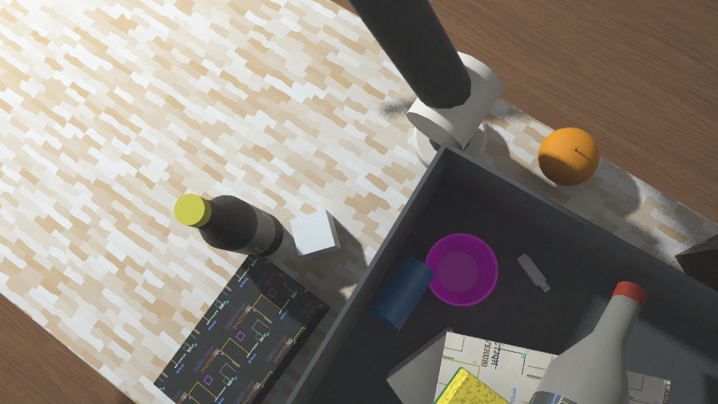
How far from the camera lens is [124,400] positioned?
63.87 inches

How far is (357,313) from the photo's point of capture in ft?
2.197

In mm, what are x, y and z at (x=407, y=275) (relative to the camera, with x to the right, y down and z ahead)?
(52, 79, 602)

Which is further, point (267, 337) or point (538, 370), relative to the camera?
point (267, 337)

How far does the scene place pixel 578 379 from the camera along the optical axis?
49.8 cm

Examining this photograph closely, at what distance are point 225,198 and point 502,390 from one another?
0.353 metres

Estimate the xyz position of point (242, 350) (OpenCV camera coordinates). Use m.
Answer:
(-0.136, 0.174, 0.656)

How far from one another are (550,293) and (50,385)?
1.560 metres

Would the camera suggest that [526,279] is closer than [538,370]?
No

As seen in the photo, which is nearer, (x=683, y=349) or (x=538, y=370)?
(x=538, y=370)

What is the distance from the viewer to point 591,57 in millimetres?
1617

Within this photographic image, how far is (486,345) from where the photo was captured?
0.584 meters

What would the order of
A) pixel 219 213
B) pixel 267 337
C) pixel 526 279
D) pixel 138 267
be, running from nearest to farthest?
1. pixel 219 213
2. pixel 267 337
3. pixel 526 279
4. pixel 138 267

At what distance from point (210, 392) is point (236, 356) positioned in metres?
0.051

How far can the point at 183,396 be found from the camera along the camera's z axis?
0.656m

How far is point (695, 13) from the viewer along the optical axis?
1.601 meters

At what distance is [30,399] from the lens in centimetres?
165.7

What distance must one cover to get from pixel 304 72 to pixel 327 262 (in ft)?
0.872

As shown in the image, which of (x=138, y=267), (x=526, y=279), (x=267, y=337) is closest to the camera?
(x=267, y=337)

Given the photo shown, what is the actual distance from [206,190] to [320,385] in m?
0.301

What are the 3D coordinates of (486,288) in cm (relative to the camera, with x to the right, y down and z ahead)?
(14.6, 9.8, 64.0)

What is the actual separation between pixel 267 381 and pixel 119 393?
1.194m

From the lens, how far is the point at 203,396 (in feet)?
2.143
